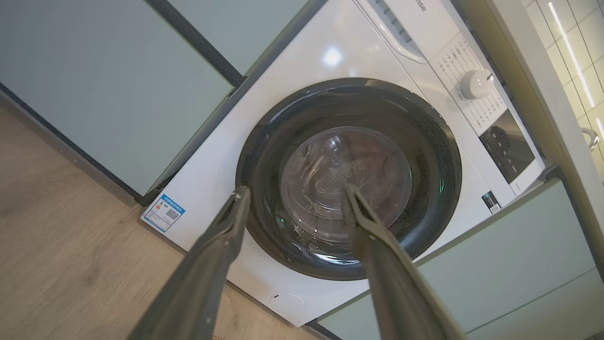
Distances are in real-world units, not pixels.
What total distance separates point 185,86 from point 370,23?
372 millimetres

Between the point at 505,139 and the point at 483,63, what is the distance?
173mm

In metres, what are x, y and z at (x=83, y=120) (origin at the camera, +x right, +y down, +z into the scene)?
(-0.502, -0.099, 0.514)

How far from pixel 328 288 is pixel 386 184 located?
0.36 metres

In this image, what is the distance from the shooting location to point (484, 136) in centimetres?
48.6

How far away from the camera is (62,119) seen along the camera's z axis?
51.7cm

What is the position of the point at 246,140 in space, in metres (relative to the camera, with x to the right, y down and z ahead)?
(-0.110, -0.047, 0.467)

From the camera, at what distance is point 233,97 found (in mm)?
464

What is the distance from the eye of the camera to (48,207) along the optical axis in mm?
492

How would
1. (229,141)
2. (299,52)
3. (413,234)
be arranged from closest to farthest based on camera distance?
(299,52), (229,141), (413,234)

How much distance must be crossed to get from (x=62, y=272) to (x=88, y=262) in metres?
0.05

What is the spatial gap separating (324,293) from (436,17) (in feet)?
2.38

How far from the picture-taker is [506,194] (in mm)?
530

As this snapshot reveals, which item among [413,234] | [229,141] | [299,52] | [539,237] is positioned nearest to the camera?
[299,52]

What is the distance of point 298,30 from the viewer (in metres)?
0.41

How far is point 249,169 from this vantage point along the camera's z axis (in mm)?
491

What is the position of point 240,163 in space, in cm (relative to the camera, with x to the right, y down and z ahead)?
(-12.7, 0.1, 48.4)

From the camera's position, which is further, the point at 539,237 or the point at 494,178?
the point at 539,237

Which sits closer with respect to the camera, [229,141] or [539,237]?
[229,141]

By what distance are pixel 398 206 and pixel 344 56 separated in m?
0.35

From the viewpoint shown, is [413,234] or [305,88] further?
[413,234]

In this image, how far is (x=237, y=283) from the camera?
681mm

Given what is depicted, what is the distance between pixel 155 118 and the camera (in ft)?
1.64
